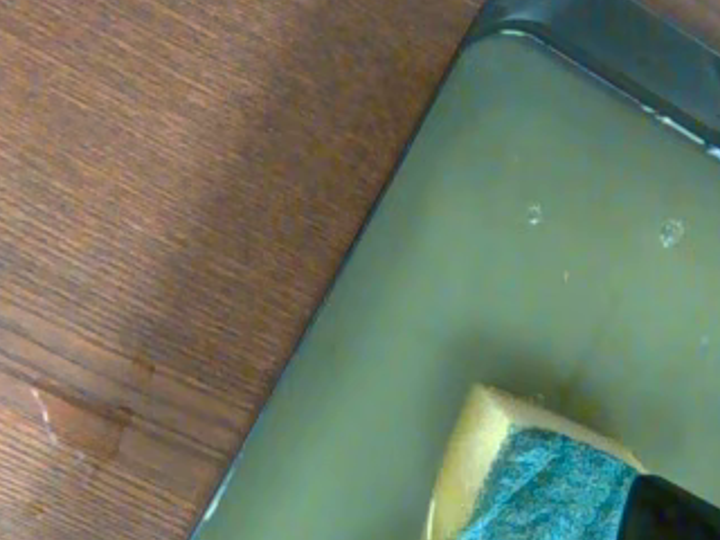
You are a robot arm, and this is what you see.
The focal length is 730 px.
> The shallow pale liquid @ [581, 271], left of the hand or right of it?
right
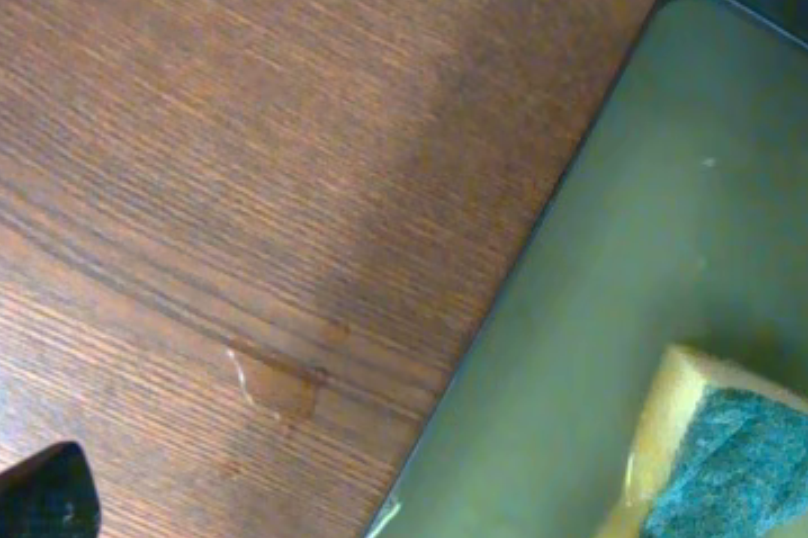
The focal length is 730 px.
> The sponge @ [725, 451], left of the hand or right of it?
right
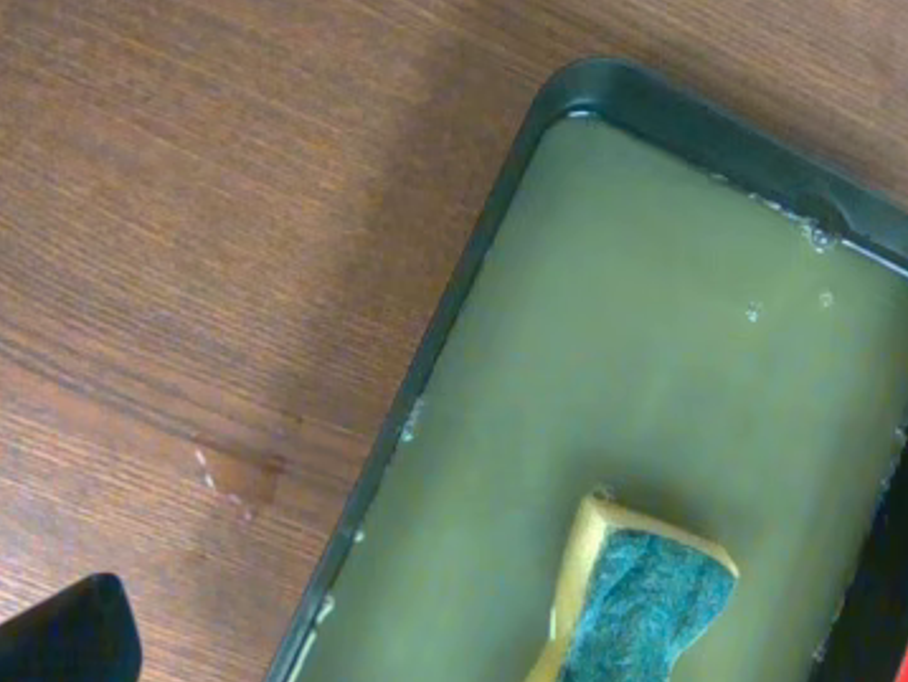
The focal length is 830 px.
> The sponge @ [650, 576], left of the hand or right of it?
right
